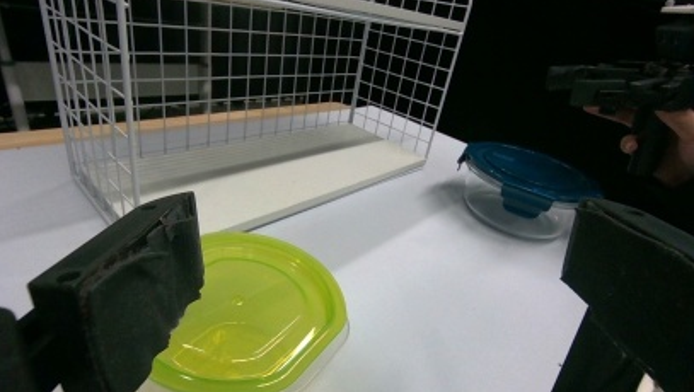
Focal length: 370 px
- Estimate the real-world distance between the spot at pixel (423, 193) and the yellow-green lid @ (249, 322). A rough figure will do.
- The estimated distance from the yellow-green lid @ (249, 322) to the spot at pixel (423, 193) is 33 centimetres.
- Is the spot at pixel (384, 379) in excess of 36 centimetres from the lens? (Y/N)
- N.
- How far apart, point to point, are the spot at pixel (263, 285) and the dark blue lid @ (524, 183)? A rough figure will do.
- Measured point to point, the spot at pixel (263, 285) and the dark blue lid @ (524, 183) are 30 centimetres apart.
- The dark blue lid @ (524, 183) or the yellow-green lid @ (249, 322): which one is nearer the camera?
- In the depth comparison of the dark blue lid @ (524, 183) and the yellow-green lid @ (249, 322), the closer one is the yellow-green lid.
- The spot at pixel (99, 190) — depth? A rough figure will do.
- From where the picture was taken, the spot at pixel (99, 190) is about 32 centimetres away.
